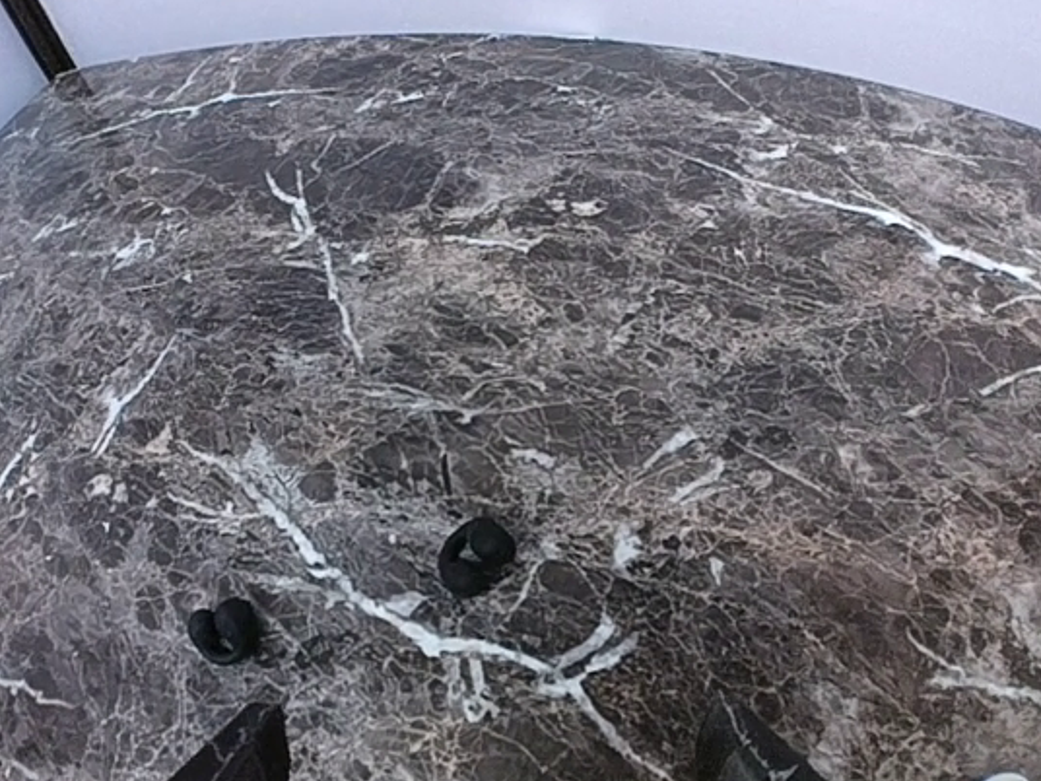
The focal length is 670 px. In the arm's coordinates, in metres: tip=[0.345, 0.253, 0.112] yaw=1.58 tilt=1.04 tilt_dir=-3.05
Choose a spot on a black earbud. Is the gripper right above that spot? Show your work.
Black earbud: at (476, 554)
Going straight down, the gripper lands at: (543, 769)
Gap right in the picture ≈ -0.018 m
Gap up in the picture ≈ 0.068 m
Picture right, in the arm's axes = (cos(yaw), sin(yaw)) = (cos(1.58), sin(1.58)) = (-0.009, 1.000)
Picture up, in the arm's axes = (-sin(yaw), cos(yaw)) = (-1.000, -0.009)
Move = gap right * picture right + gap up * picture up = -0.018 * (-0.009, 1.000) + 0.068 * (-1.000, -0.009) = (-0.068, -0.019) m
New position = tip + move = (0.345, 0.253) + (-0.068, -0.019) = (0.277, 0.234) m
Distance to move = sqrt((-0.068)^2 + (-0.019)^2) = 0.071 m
Lined up (within 0.02 m)? 0.071 >= 0.02, so no
